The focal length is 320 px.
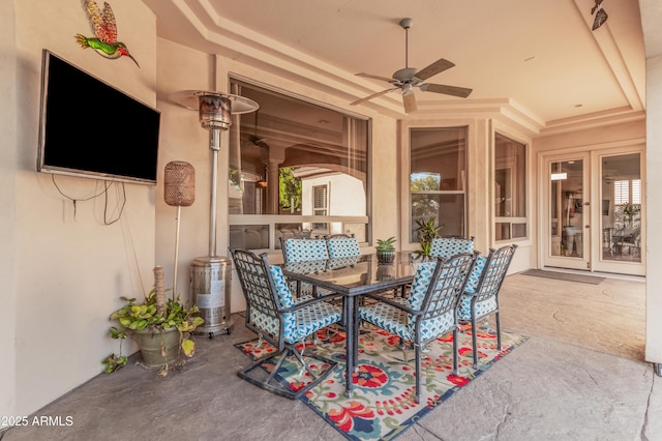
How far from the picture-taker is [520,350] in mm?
2742

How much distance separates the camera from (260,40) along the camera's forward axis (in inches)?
134

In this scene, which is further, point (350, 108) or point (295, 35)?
point (350, 108)

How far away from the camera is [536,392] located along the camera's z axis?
6.89 feet

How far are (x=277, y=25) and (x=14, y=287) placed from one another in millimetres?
3032

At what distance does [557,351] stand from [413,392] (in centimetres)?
154

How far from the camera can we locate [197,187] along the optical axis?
3.34 m

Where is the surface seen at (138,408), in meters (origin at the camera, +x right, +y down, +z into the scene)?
(-1.16, 1.13, 1.90)

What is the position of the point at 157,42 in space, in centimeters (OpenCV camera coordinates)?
(-173, -177, 314)

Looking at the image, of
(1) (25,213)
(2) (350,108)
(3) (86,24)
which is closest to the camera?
(1) (25,213)

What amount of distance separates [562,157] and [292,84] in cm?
592

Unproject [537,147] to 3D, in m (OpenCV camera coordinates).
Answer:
(4.50, -1.59, 6.88)

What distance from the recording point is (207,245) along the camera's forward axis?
3.43 m

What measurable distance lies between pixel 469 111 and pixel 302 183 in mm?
3204

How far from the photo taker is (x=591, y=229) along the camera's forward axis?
6.32 meters

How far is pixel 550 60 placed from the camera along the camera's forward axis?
3.90 m

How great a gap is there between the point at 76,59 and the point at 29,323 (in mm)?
1679

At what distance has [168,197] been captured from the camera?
2750 millimetres

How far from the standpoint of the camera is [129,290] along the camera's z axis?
8.26 feet

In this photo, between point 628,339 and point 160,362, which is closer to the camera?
point 160,362

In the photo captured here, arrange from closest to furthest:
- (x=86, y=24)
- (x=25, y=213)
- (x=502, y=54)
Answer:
(x=25, y=213) → (x=86, y=24) → (x=502, y=54)

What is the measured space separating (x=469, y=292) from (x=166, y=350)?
244 centimetres

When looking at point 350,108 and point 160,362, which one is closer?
point 160,362
